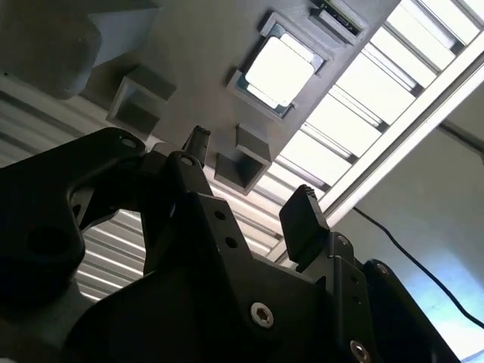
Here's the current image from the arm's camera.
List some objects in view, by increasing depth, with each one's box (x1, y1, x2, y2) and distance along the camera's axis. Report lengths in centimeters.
- white square module: [245, 37, 315, 107], 22.5 cm
- gray plastic block: [214, 125, 272, 195], 23.7 cm
- gray plastic block: [107, 67, 175, 140], 25.2 cm

